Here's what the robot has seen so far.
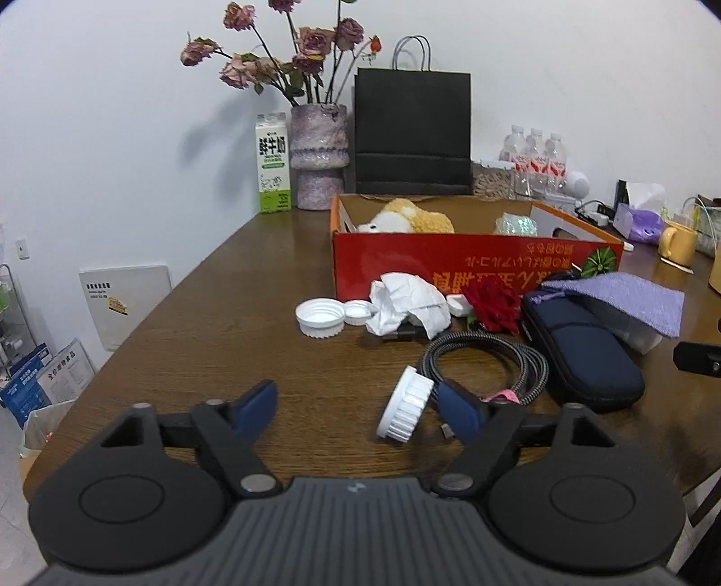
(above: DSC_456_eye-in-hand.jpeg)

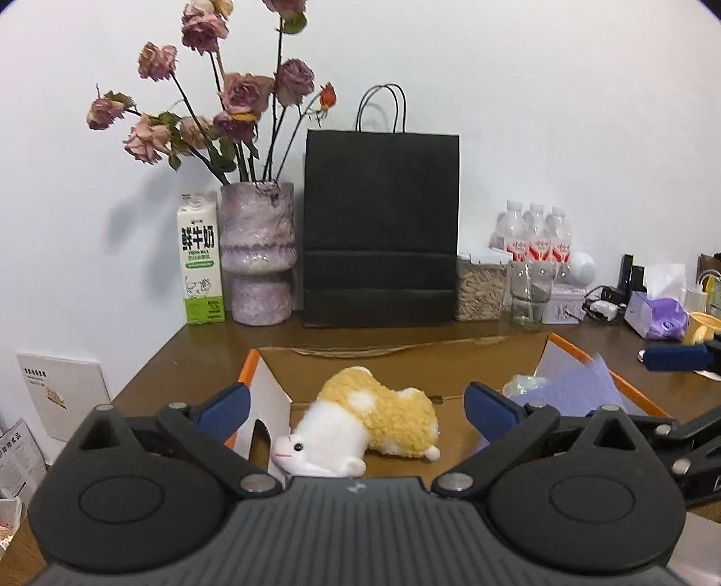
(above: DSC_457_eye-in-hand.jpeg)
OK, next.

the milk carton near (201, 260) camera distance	21 in.
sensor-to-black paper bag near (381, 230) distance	21 in.
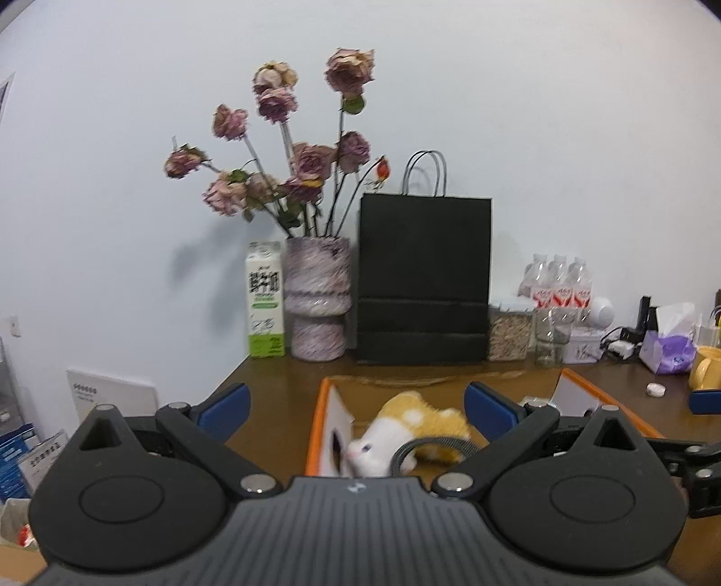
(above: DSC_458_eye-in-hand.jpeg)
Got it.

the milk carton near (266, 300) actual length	9 in.
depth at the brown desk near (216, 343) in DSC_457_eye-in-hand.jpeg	19 in.
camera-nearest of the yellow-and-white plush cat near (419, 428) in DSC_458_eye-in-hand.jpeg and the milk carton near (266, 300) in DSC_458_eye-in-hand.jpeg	The yellow-and-white plush cat.
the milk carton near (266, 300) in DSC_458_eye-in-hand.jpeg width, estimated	3 in.
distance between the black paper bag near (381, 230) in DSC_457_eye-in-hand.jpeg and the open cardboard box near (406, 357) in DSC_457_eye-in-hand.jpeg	10 in.
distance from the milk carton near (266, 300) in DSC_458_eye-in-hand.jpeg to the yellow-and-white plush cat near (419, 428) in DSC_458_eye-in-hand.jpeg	17 in.
